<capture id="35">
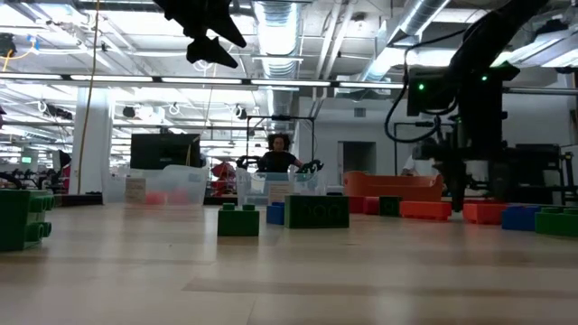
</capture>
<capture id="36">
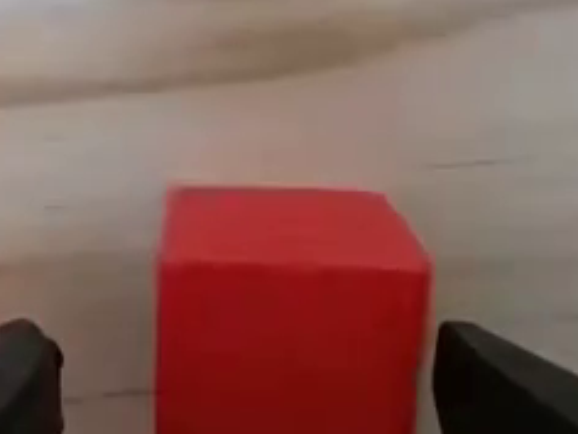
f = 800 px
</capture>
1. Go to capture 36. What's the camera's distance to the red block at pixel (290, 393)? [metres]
0.088
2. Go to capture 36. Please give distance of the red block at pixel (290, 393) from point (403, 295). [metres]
0.016
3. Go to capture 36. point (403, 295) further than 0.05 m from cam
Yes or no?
yes
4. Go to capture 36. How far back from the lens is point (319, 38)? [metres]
0.108
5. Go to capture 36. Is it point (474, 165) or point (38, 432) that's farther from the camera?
point (474, 165)
